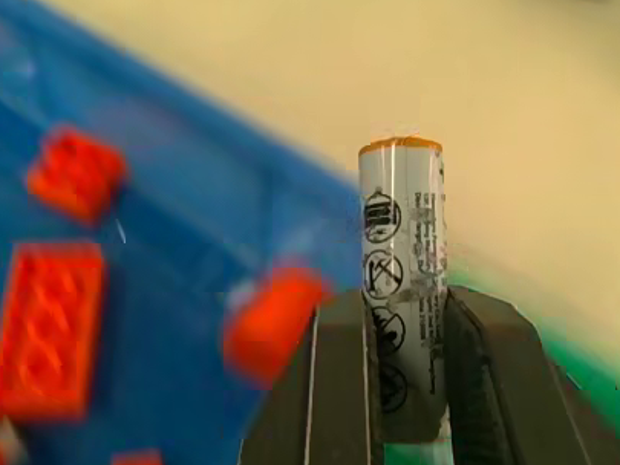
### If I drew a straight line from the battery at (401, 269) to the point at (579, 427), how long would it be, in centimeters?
3.6 centimeters

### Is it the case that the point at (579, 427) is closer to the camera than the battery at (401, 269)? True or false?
true

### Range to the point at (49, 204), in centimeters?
24.7 centimeters

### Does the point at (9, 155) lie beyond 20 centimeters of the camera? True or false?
true

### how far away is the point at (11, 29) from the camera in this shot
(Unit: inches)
9.8 inches

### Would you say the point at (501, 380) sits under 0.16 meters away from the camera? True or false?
true

